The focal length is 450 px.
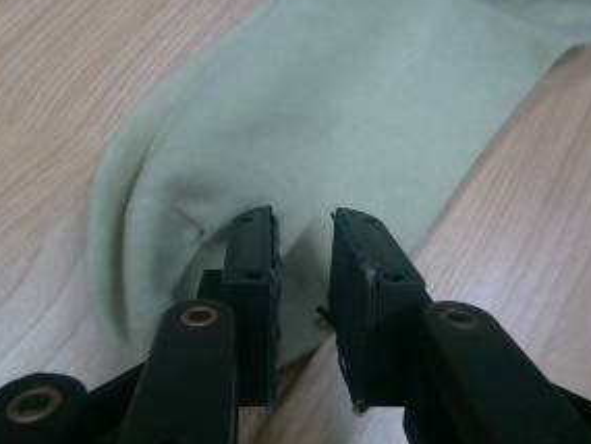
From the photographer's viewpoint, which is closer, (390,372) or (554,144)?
(390,372)

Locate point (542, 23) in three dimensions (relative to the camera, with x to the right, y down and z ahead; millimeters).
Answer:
(76, -62, 147)

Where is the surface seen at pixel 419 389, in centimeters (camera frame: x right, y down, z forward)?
(1.9, 2.6, 7.2)

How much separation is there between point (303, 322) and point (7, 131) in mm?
98

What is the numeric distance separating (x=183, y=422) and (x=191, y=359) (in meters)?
0.011

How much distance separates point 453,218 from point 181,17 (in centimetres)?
10.3

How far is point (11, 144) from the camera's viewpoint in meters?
0.120

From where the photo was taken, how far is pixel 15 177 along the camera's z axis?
11.6cm

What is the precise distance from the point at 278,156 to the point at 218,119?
1.6 cm

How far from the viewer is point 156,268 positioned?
9.5cm

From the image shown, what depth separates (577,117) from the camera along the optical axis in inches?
5.82

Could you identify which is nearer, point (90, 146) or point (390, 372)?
point (390, 372)

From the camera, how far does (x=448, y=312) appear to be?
0.237 ft

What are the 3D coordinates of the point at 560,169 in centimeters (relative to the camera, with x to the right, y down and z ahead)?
(7.9, -1.6, 14.0)

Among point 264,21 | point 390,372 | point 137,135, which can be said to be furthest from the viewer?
point 264,21

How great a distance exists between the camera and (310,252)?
0.100 meters

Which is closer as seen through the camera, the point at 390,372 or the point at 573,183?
the point at 390,372

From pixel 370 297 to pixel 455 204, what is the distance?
63 mm

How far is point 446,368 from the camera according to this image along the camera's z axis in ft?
0.202

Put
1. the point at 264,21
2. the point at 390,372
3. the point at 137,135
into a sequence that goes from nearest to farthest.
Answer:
1. the point at 390,372
2. the point at 137,135
3. the point at 264,21

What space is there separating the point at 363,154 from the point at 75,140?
79 millimetres

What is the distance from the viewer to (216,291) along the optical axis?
85mm

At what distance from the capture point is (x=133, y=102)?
12.8 centimetres
